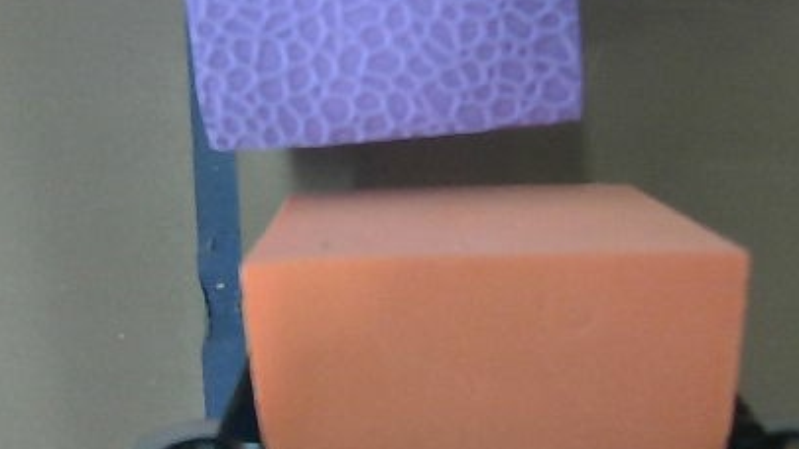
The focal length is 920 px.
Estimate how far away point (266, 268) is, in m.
0.114
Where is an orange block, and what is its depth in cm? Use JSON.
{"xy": [494, 369], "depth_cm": 11.5}
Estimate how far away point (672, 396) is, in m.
0.115
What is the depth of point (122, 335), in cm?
21.8
